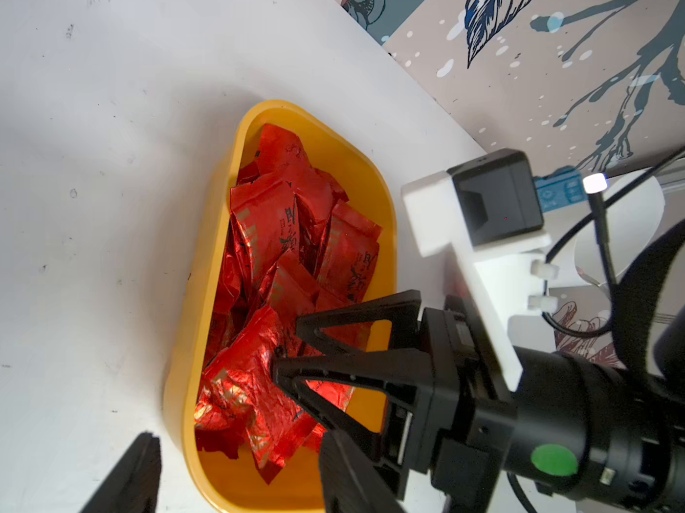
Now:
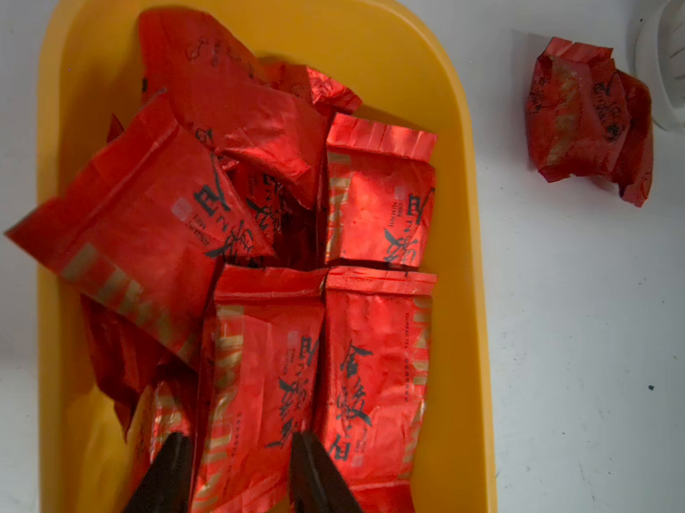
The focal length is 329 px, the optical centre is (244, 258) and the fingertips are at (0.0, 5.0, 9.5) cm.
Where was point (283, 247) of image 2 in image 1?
[302, 259]
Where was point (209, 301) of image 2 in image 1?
[274, 263]
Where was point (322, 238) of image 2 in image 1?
[320, 260]
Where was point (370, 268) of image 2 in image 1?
[340, 288]
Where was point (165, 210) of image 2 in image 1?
[275, 210]
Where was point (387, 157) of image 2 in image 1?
[357, 230]
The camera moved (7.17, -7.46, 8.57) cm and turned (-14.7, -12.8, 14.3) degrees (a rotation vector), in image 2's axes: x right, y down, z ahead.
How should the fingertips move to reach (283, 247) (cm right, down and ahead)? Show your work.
In image 1: (302, 259)
Lens distortion: small
Corrected for the turn = (302, 259) rotated by (14.7, 12.8, -14.3) degrees = (373, 144)
Disparity in y = 144 - 247 = -103 px
Pixels from centre = 144 - 258 = -114 px
Depth = (focal length * move down - pixels from centre * move ahead) / disparity = (329 * (-7.46) - (-114) * 8.57) / (-103) = (-2454.34 - (-976.98)) / (-103) = -1477.36 / (-103) = 14.3 cm
Right of the camera = (x - centre x) * depth / focal length = (283 - 244) * 14.3 / 329 = 1.7 cm
Down from the camera = (y - centre y) * depth / focal length = (247 - 258) * 14.3 / 329 = -0.5 cm
From the fingertips = (right, down, depth) - fingertips = (1.7, -0.5, 14.3) - (0.0, 5.0, 9.5) = (1.7, -5.5, 4.8) cm
Between the fingers? no
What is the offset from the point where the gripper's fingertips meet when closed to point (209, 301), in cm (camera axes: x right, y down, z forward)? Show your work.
In image 1: (274, 263)
Lens distortion: small
Corrected for the turn = (274, 263) rotated by (14.7, 12.8, -14.3) degrees = (342, 158)
Disparity in y = 158 - 301 = -143 px
Pixels from centre = 158 - 258 = -100 px
Depth = (focal length * move down - pixels from centre * move ahead) / disparity = (329 * (-7.46) - (-100) * 8.57) / (-143) = (-2454.34 - (-857)) / (-143) = -1597.34 / (-143) = 11.2 cm
Right of the camera = (x - centre x) * depth / focal length = (209 - 244) * 11.2 / 329 = -1.2 cm
Down from the camera = (y - centre y) * depth / focal length = (301 - 258) * 11.2 / 329 = 1.5 cm
From the fingertips = (right, down, depth) - fingertips = (-1.2, 1.5, 11.2) - (0.0, 5.0, 9.5) = (-1.2, -3.5, 1.7) cm
Between the fingers? no
